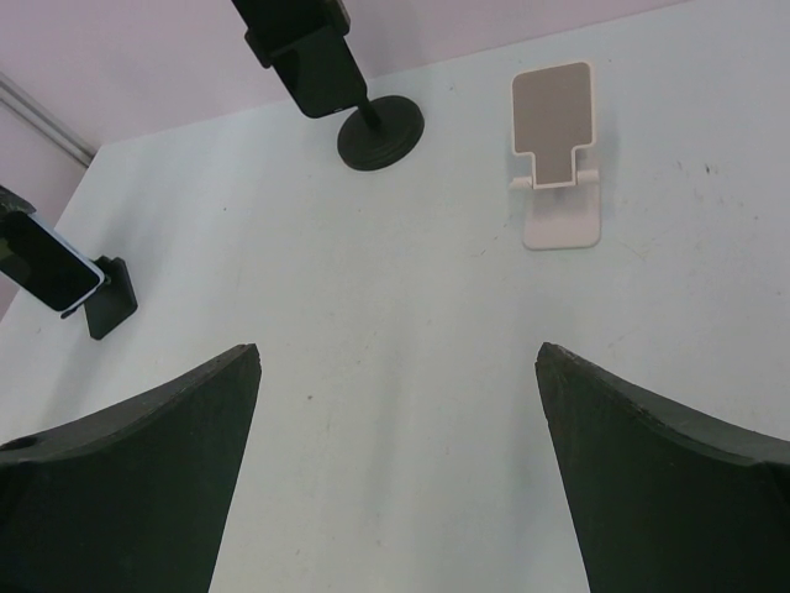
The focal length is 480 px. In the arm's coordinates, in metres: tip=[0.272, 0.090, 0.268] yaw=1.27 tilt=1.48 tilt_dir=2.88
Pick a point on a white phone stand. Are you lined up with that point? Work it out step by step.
White phone stand: pixel (552, 98)
Where the gripper would land, going straight down: (532, 504)
Error right in the picture: about 0.076 m
Error up in the picture: about 0.275 m
Picture right, in the arm's axes = (cos(yaw), sin(yaw)) = (cos(1.27), sin(1.27)) = (0.296, 0.955)
Picture up, in the arm's axes = (-sin(yaw), cos(yaw)) = (-0.955, 0.296)
Move = error right * picture right + error up * picture up = 0.076 * (0.296, 0.955) + 0.275 * (-0.955, 0.296) = (-0.240, 0.154) m
New position = tip + move = (0.272, 0.090) + (-0.240, 0.154) = (0.032, 0.244) m
Distance to move = sqrt((-0.240)^2 + 0.154^2) = 0.285 m
Lined up (within 0.02 m)? 0.285 >= 0.02, so no
